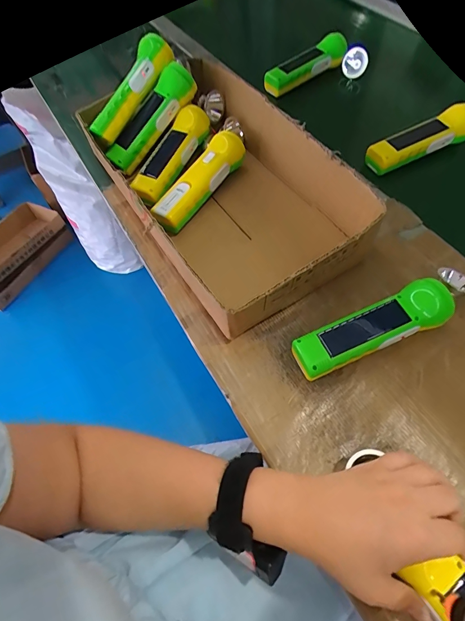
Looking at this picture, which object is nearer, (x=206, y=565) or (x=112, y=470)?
(x=112, y=470)

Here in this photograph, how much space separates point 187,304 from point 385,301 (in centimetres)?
21.9

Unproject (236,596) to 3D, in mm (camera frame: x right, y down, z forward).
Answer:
(3, 265, 320)

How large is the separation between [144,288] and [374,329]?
3.834 ft

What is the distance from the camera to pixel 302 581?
1.104ft

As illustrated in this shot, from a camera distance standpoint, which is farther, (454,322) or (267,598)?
(454,322)

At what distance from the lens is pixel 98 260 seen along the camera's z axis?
1307mm

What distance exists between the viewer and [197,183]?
18.21 inches

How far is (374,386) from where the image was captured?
35.4 centimetres

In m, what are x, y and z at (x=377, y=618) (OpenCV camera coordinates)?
(0.111, 0.237, 0.265)

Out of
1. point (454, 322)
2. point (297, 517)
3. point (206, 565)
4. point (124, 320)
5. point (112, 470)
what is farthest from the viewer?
point (124, 320)

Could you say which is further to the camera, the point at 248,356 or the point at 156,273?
the point at 156,273

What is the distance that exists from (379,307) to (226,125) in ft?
1.137

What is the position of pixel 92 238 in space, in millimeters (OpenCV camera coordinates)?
(-489, -251, 1205)

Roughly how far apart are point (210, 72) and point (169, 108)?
0.114m

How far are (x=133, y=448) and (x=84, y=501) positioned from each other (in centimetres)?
5.4

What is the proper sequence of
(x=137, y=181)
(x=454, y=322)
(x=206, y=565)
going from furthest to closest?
(x=137, y=181) > (x=454, y=322) > (x=206, y=565)

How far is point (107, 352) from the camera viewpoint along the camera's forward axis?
5.705ft

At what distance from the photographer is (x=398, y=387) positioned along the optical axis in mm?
352

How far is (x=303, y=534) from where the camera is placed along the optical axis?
0.794ft

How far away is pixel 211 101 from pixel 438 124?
339 millimetres

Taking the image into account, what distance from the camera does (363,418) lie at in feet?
1.117

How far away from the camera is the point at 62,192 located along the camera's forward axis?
121.7cm
